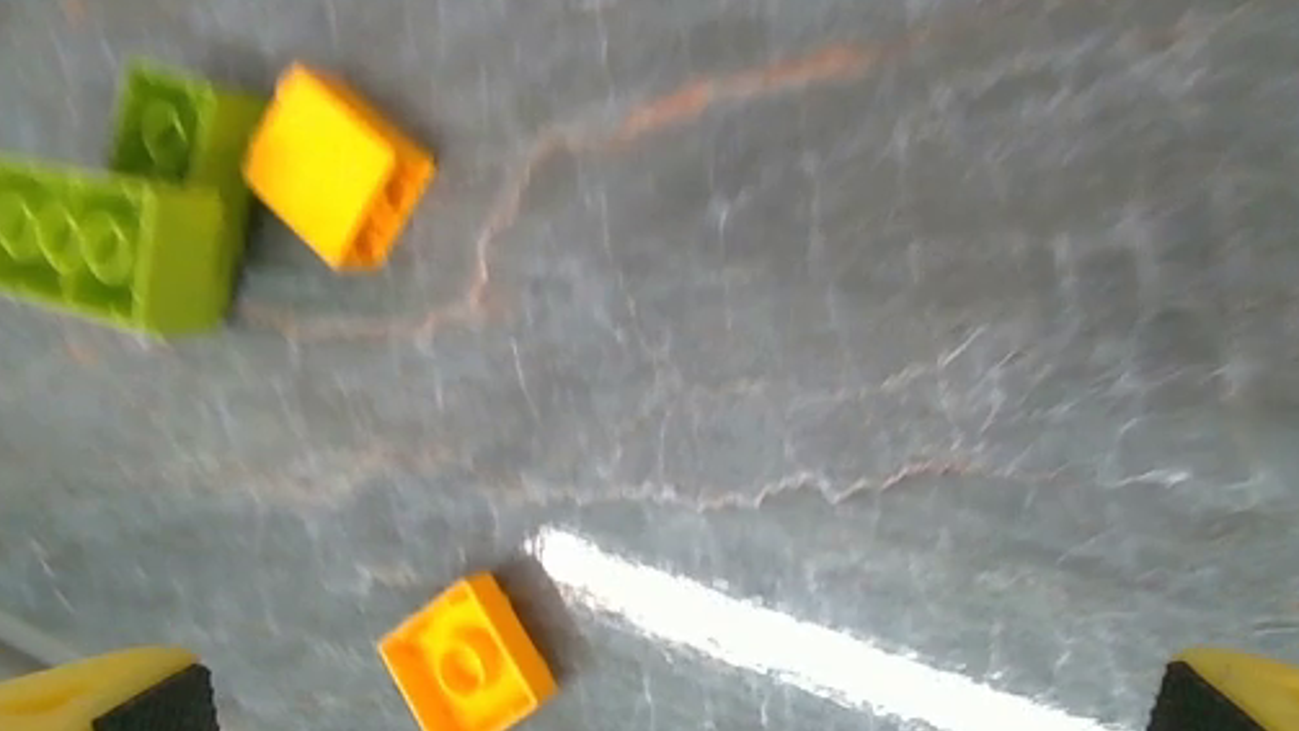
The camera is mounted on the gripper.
Trimming a strip off just one side edge, which side, left or right, would you crop to cut out the long green brick near x=94, y=241 but keep the orange brick near x=339, y=164?
left

Reading across the image the way English is read, which one comes earlier, the long green brick near x=94, y=241 or the orange brick near x=339, y=164?
the long green brick

Which image half, left or right, should the arm drop a lid in so it shares a side with the small green brick near x=171, y=120?
left

